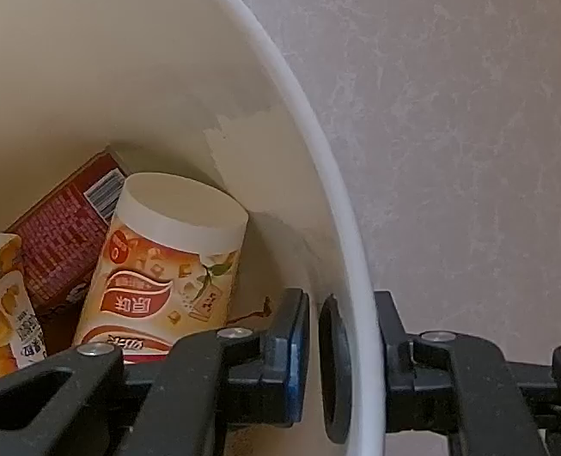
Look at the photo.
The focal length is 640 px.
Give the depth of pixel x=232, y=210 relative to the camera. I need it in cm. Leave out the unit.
25.5
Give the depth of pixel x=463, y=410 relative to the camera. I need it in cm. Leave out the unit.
7.4
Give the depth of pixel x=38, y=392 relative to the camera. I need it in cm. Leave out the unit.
8.4
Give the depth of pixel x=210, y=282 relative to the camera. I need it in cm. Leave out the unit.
25.9
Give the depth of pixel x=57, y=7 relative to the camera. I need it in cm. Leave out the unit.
17.9
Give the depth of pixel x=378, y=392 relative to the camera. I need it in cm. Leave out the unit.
9.1
